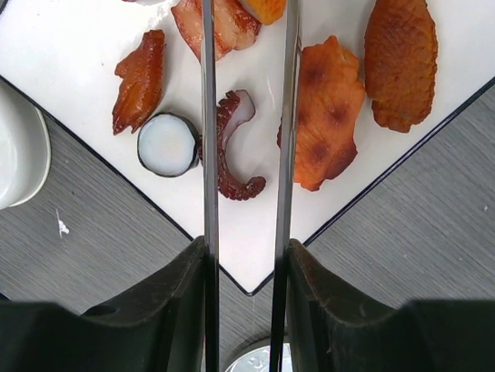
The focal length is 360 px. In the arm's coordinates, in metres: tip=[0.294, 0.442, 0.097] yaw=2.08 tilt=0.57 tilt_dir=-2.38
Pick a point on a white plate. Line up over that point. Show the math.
White plate: at (58, 40)
Going straight down, the gripper lands at: (266, 197)
Error right in the picture ~ -0.116 m
Error up in the picture ~ 0.087 m
Picture right, in the arm's axes = (cos(yaw), sin(yaw)) = (cos(2.08), sin(2.08)) = (-0.487, 0.873)
Picture up, in the arm's axes = (-sin(yaw), cos(yaw)) = (-0.873, -0.487)
Move = error right * picture right + error up * picture up = -0.116 * (-0.487, 0.873) + 0.087 * (-0.873, -0.487) = (-0.019, -0.144) m
New position = tip + move = (0.294, 0.442) + (-0.019, -0.144) = (0.275, 0.298) m
Distance to move = sqrt((-0.019)**2 + (-0.144)**2) = 0.145 m
Lined up to begin with (within 0.02 m)? 0.145 >= 0.02, so no
